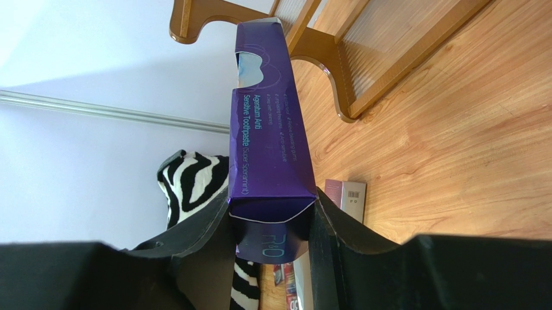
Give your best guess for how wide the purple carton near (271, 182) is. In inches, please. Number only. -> 1.4
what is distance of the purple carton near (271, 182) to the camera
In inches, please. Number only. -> 4.5
